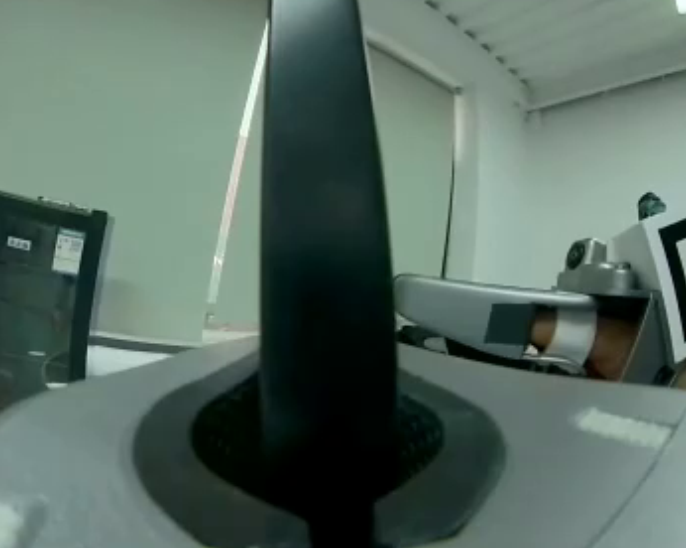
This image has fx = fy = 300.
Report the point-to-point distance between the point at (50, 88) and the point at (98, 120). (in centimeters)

29.4 cm

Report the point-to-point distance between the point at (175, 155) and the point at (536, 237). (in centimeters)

304.5 cm

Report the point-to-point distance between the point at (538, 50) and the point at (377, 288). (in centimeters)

304.4 cm

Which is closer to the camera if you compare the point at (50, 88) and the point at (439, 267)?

the point at (50, 88)

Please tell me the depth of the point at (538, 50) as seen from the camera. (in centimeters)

186.6 cm

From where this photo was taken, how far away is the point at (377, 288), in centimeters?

6.8 cm

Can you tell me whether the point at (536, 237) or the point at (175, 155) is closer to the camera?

the point at (175, 155)

